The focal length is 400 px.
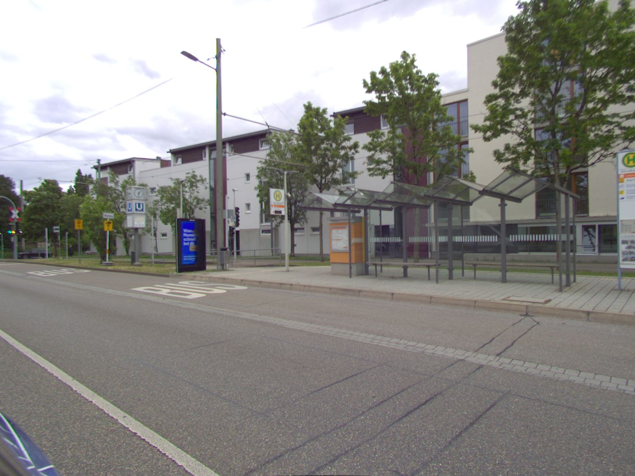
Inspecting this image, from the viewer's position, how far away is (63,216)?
171ft

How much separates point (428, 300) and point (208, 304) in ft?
17.7

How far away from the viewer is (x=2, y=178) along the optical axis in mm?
62683

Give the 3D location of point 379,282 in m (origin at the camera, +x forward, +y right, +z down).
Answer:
(11.64, 1.82, 1.28)

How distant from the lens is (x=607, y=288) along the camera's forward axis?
8.93 meters

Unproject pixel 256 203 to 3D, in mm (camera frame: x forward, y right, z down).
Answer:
(35836, -5470, -3033)

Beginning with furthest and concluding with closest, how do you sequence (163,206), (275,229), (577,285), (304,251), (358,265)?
(163,206) → (304,251) → (275,229) → (358,265) → (577,285)

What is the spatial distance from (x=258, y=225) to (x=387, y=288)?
26519 millimetres

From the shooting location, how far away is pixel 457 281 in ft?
36.5

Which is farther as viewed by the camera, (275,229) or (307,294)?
(275,229)

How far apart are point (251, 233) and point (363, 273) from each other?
78.6 ft

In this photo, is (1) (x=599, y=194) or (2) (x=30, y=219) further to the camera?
(2) (x=30, y=219)

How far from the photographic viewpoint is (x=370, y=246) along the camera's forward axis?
1310 cm

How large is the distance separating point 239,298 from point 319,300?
241 cm

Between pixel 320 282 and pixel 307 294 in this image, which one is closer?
pixel 307 294

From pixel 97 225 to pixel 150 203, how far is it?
2113cm

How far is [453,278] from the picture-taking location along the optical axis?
11446mm

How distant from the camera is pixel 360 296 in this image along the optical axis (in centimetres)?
1008

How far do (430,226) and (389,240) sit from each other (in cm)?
1373

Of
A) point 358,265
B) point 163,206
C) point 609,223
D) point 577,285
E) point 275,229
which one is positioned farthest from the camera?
point 163,206

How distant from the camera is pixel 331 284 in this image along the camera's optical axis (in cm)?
1175

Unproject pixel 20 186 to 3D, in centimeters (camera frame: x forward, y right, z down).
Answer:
(6427, -4723, -794)

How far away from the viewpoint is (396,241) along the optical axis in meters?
12.7
